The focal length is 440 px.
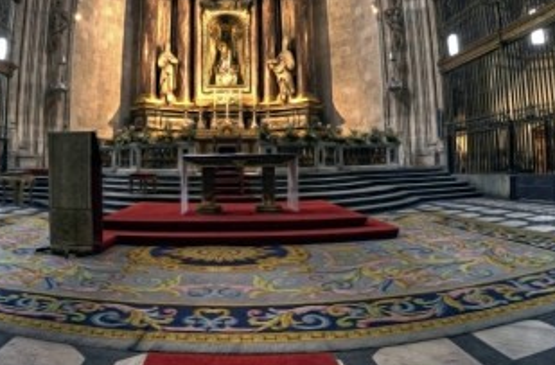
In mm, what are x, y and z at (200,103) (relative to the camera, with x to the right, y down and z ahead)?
(-3167, -3210, 16702)

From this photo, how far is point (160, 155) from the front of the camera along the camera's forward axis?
11272 millimetres

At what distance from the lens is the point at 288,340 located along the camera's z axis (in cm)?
252

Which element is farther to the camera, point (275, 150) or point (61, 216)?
point (275, 150)

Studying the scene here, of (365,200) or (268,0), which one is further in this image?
(268,0)

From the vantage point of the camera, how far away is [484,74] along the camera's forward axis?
42.4 feet

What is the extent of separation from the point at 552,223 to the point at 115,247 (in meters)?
6.08

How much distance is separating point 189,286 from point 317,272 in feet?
3.75

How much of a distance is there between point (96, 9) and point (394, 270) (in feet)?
50.6

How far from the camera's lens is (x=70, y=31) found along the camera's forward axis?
13.6 m

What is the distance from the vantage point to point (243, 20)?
57.1 feet

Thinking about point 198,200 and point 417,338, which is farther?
point 198,200

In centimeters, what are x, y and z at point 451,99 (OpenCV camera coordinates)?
(527, -273, 1429)

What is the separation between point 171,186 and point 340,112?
32.4 ft

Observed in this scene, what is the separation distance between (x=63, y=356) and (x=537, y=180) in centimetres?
1088

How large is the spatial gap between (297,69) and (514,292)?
14.5 metres

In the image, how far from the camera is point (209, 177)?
22.1 feet

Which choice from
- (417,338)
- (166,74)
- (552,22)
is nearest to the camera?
(417,338)

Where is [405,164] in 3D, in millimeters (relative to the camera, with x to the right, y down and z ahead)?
(3904, -737, 14767)

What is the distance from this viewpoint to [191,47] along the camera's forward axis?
17.3 metres

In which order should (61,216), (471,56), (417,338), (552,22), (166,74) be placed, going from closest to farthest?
(417,338), (61,216), (552,22), (471,56), (166,74)

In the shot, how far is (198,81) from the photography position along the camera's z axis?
1701 cm

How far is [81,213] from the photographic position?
14.4ft
